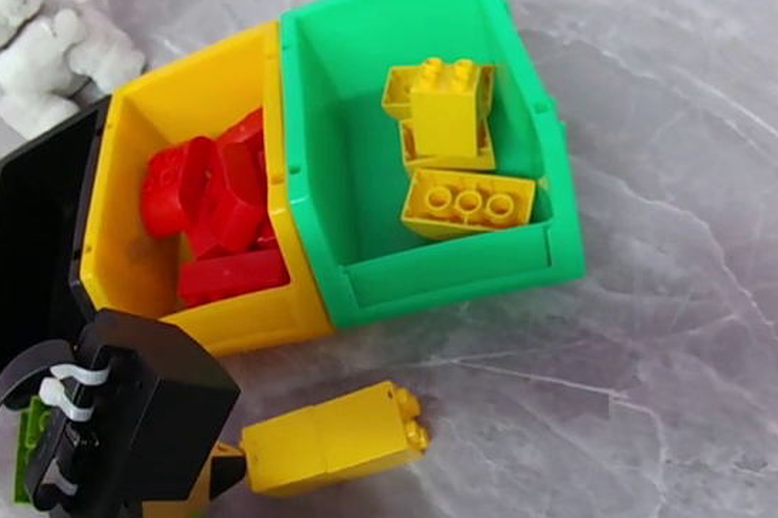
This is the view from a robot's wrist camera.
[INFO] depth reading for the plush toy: 39 centimetres.
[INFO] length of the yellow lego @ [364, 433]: 8 centimetres.
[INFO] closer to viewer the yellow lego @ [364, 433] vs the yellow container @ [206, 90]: The yellow lego.
